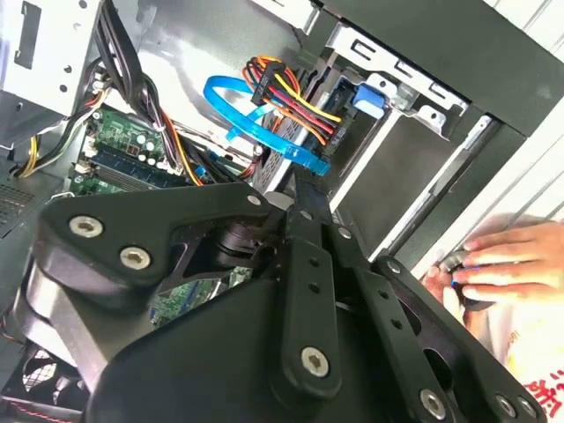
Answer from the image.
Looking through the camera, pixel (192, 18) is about 11.8 in away.
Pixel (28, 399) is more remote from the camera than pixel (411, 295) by 7.8 in.
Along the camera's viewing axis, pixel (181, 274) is 3.9 in out.
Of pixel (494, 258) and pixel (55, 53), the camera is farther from pixel (494, 258).
